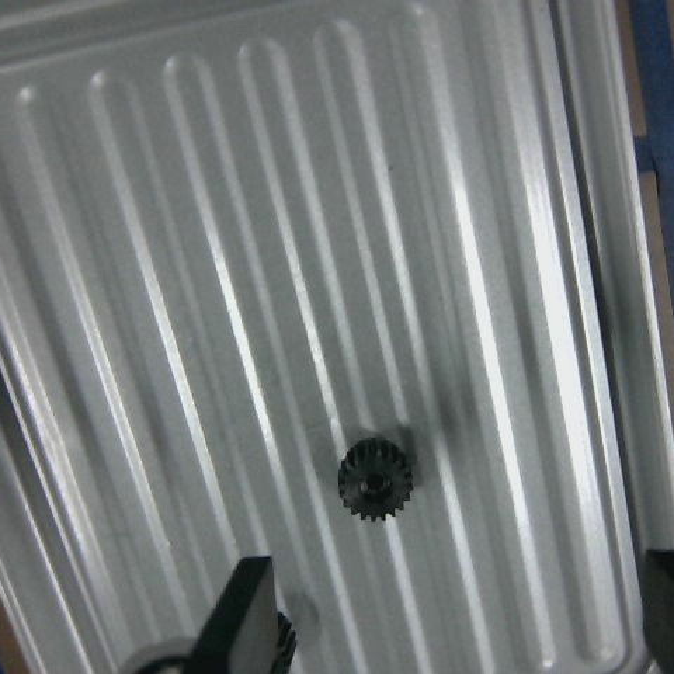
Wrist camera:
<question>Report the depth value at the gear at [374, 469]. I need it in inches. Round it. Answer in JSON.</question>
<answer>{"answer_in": 7}</answer>
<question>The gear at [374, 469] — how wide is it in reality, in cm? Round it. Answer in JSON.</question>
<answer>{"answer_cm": 2}</answer>
